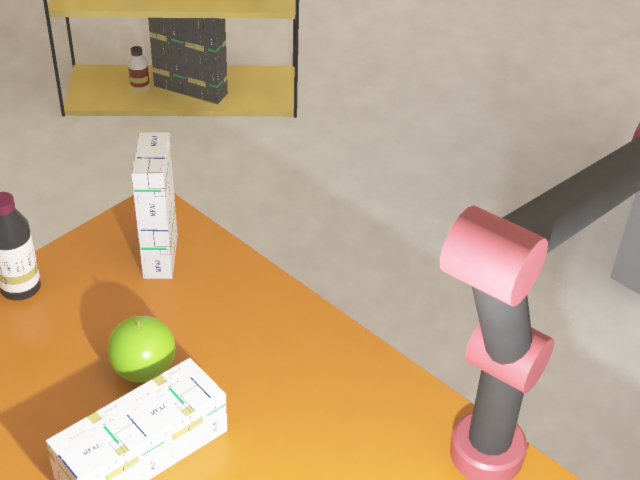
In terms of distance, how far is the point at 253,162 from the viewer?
2.649m

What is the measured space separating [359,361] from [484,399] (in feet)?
0.768

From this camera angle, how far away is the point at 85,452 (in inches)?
45.69

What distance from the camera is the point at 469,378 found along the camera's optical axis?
215.7cm

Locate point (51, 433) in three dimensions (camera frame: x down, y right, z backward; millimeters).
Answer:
(227, -315, -1264)

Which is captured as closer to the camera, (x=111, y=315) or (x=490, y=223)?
(x=490, y=223)

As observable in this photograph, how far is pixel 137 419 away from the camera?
1.195 m

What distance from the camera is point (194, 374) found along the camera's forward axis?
124.6 centimetres

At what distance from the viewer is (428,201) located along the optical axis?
2559 millimetres

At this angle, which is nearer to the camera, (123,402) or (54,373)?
(123,402)

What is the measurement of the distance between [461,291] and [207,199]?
0.641m

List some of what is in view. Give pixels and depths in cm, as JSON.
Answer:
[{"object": "box", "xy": [155, 204], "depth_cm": 136.9}]

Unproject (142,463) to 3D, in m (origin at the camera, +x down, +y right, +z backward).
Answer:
(0.247, -0.197, -1.193)

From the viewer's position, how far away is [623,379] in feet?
7.111

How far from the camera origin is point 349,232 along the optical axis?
8.101 ft

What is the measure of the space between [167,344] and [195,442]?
127 mm

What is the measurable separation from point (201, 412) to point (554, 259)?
1384 millimetres
